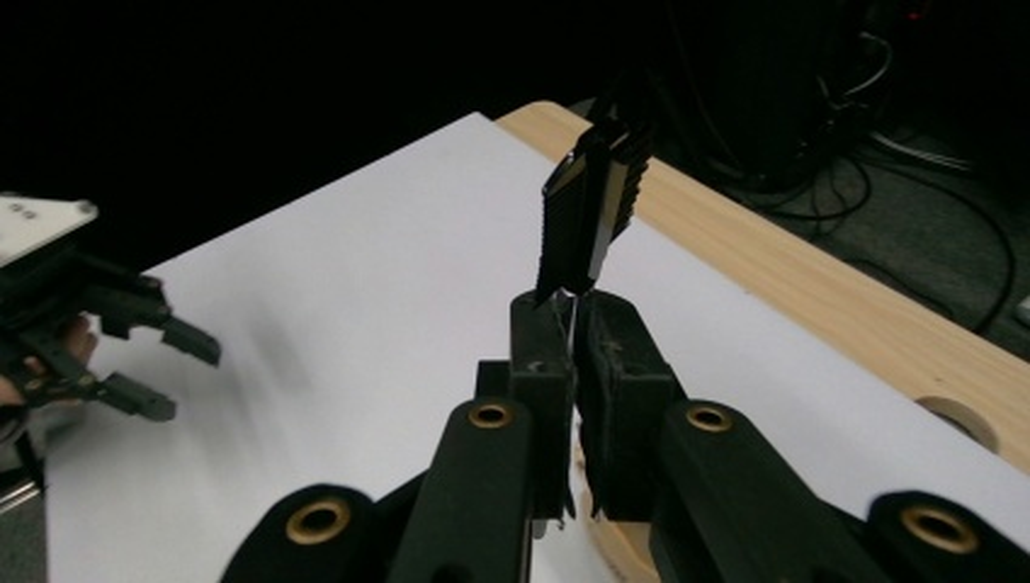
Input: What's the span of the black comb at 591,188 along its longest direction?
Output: ~3.0 centimetres
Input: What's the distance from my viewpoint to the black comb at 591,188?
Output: ~8.4 centimetres
